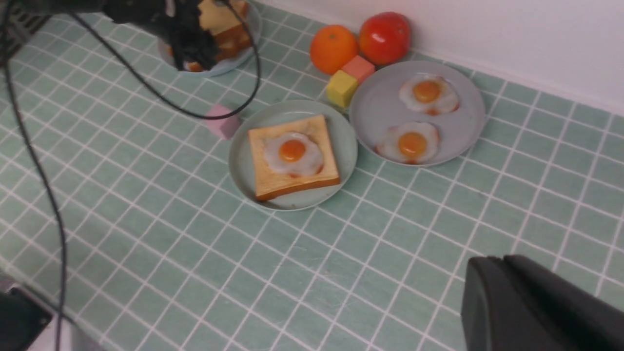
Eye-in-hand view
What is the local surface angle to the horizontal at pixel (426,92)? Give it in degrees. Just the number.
2
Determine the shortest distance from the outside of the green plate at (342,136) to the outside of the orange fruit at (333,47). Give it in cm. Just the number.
5
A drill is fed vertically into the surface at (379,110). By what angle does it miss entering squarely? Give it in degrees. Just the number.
1
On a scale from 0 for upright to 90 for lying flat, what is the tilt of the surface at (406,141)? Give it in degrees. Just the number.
85
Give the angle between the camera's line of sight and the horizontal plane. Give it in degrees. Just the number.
58
